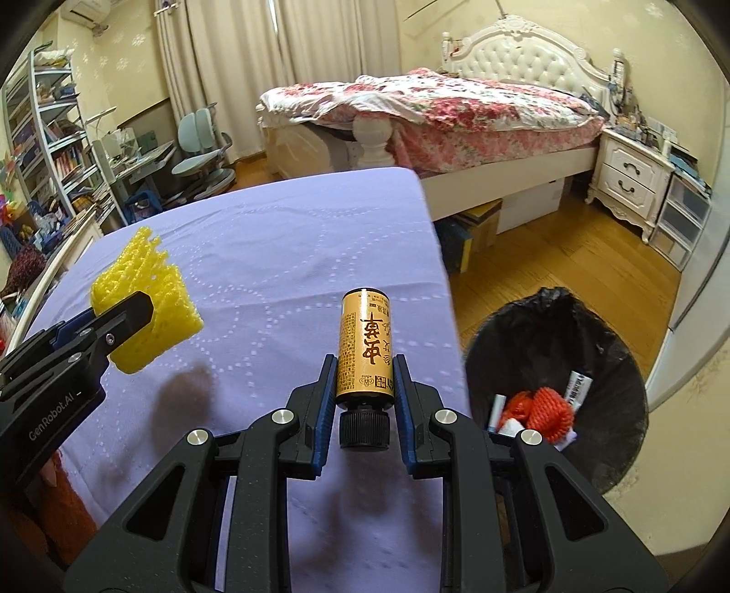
Tell me if the spot at (217, 187) is beyond 37 inches from the camera. Yes or no?

yes

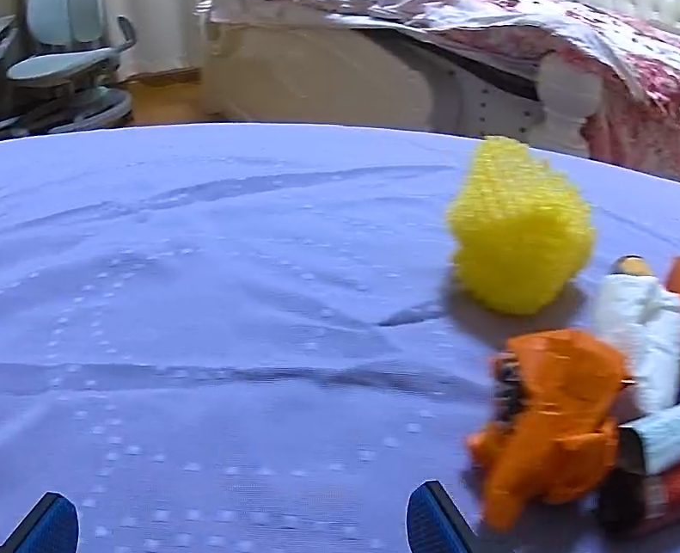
Tell me if the spot at (550, 189) is beyond 4 inches from the camera. Yes or no?

yes

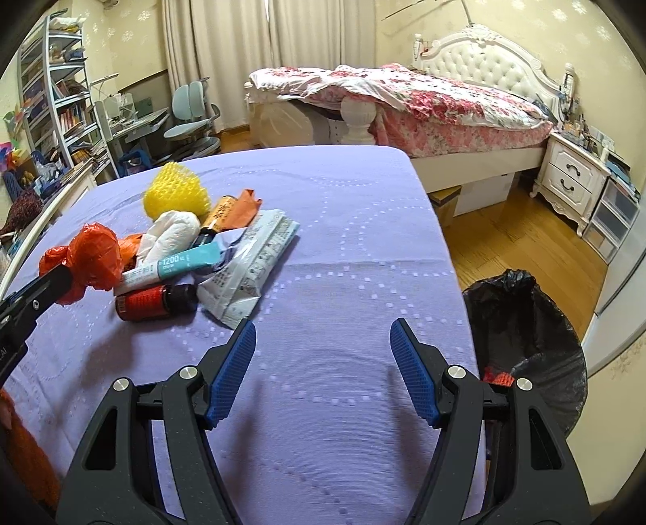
Tell me if the spot at (223, 299) is beyond 3 inches from the camera. Yes or no?

yes

